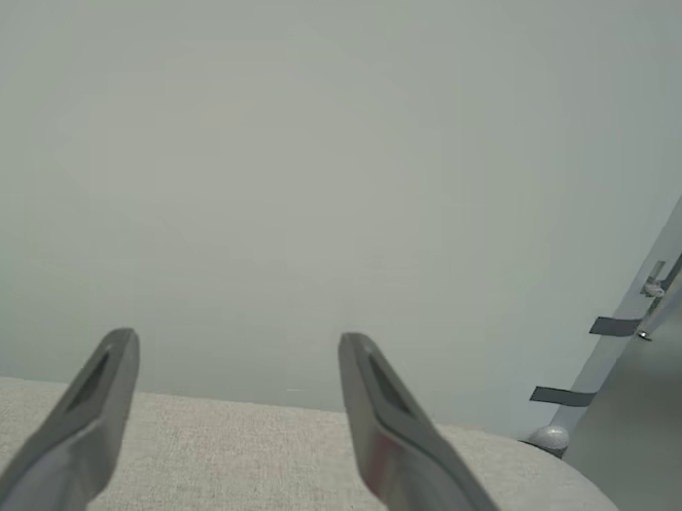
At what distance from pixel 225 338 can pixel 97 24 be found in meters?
0.321

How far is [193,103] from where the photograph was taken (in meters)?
0.428

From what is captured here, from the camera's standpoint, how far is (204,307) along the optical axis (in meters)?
0.512

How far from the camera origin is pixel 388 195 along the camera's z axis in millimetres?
482

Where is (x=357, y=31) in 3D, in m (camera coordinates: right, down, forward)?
(0.010, -0.174, 0.423)

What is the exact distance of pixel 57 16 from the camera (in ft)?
1.266

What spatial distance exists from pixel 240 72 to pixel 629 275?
403 mm

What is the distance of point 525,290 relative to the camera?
53.8 centimetres

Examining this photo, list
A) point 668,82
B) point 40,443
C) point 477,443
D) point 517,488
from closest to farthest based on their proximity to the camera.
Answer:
point 40,443 → point 517,488 → point 477,443 → point 668,82

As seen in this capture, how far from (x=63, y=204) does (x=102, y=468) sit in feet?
1.460

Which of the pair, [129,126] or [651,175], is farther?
[651,175]

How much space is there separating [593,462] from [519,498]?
77.3 centimetres

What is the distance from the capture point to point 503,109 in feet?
1.515

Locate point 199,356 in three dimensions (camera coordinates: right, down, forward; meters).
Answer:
(-0.155, 0.111, 0.537)

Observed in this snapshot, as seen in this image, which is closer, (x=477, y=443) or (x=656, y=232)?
(x=477, y=443)

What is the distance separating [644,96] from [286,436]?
15.32 inches

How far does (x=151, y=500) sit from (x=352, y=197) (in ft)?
1.022

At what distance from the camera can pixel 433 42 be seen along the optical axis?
433 mm

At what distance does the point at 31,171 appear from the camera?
1.422 ft

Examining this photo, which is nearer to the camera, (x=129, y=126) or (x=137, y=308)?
(x=129, y=126)

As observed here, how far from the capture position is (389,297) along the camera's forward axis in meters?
0.528

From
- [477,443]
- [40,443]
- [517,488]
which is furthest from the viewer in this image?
[477,443]

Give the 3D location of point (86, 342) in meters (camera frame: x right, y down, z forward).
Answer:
(-0.282, 0.097, 0.519)
